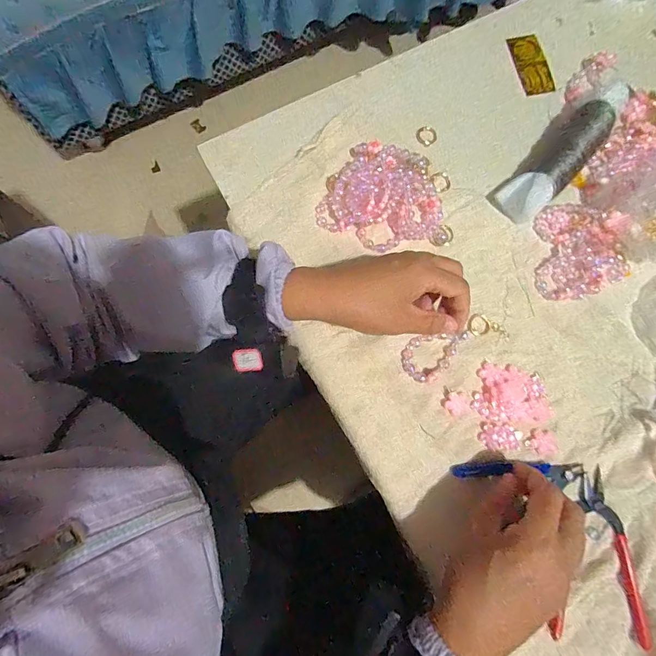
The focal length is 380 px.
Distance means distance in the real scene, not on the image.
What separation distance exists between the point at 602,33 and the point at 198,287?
57.9cm

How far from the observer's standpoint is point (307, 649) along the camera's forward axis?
349 mm

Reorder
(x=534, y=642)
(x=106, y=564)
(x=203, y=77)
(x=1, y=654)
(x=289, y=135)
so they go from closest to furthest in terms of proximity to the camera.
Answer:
(x=1, y=654)
(x=106, y=564)
(x=534, y=642)
(x=289, y=135)
(x=203, y=77)

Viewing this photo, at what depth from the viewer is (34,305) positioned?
0.849ft

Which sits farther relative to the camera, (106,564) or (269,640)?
(269,640)

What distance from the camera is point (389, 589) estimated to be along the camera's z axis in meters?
0.37

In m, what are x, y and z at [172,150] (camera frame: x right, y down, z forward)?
(-0.435, -0.497, 1.061)

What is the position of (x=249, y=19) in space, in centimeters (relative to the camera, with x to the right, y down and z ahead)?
(-16.9, -66.8, 82.1)

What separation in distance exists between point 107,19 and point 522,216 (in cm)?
77.2

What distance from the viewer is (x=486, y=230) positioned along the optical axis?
0.41 metres

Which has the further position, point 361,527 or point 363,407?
point 361,527

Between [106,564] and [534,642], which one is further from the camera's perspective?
[534,642]

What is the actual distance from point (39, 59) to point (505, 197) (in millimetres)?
810

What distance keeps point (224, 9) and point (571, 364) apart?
910 mm

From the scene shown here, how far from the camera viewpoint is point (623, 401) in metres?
0.38

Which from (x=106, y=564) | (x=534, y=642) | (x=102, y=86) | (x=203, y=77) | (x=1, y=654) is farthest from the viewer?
(x=203, y=77)

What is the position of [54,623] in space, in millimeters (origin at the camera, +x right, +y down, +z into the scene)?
(-98, 106, 136)

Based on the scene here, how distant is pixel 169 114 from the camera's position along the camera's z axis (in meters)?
1.00

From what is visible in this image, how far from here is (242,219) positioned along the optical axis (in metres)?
0.40

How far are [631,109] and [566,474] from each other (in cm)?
41.8

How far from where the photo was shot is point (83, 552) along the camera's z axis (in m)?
0.16

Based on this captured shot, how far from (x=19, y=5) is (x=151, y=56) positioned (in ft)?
0.69

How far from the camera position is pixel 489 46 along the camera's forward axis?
45.8cm
